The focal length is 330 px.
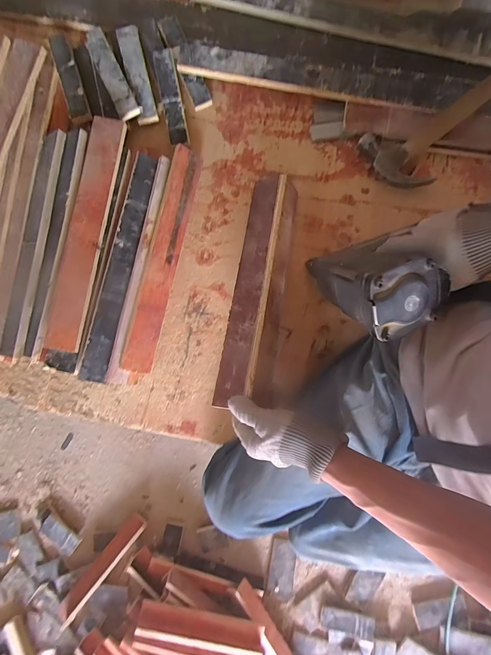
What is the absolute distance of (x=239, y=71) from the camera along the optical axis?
541 mm

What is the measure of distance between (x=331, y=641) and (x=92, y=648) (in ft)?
2.48

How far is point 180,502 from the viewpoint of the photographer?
44.63 inches

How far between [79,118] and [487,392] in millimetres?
703

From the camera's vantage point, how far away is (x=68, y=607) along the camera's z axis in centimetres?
105.3

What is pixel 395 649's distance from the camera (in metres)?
1.04

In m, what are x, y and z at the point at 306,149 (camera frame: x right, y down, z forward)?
(0.108, -0.315, 0.575)

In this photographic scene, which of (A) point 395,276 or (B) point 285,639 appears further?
(B) point 285,639

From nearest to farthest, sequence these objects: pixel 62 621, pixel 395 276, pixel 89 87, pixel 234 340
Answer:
pixel 395 276 < pixel 234 340 < pixel 89 87 < pixel 62 621

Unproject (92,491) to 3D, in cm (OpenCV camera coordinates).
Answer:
(-53.3, 57.1, 113.4)

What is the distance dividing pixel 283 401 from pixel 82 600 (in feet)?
3.74

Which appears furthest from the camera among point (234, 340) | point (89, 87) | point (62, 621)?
point (62, 621)

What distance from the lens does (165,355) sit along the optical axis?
54.0cm

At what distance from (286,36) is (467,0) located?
1.092ft

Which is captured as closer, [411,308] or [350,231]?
[411,308]

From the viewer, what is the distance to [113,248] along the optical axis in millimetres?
503

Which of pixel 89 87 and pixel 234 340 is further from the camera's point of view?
pixel 89 87

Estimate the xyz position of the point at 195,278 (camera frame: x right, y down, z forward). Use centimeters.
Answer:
(-8.5, -8.2, 54.9)

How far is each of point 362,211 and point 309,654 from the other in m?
1.38

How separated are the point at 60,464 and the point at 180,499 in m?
0.44

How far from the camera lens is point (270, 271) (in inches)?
18.58

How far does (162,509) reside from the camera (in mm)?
1126

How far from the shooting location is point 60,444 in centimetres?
114.8
